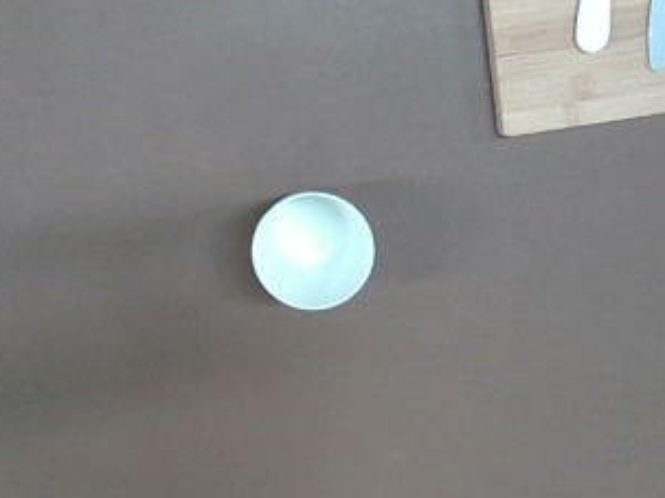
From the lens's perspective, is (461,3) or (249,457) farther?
(249,457)

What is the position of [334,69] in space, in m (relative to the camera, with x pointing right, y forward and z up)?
(0.001, 0.591, 0.125)

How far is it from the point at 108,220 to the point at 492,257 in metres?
0.279

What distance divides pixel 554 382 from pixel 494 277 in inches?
3.73

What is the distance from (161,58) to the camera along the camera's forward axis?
0.582m

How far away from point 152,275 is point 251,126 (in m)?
0.130

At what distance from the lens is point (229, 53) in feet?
1.918

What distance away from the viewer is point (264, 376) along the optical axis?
633 mm

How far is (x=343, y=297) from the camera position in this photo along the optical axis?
537mm

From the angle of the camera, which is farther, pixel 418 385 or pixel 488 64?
pixel 418 385

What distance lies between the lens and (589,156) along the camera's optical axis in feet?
2.014

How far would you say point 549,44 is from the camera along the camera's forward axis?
23.12 inches

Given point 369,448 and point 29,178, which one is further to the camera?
point 369,448

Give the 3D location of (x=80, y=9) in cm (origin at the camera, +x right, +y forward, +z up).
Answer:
(-17.3, 57.3, 16.4)

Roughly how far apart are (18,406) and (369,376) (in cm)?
26.4

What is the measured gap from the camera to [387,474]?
0.654m

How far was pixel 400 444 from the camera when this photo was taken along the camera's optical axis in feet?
2.131

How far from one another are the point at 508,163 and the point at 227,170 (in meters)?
0.200

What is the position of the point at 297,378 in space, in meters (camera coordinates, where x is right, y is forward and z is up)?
(-0.027, 0.634, -0.096)

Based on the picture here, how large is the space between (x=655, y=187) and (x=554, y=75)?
4.45 inches

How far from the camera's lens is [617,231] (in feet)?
2.053
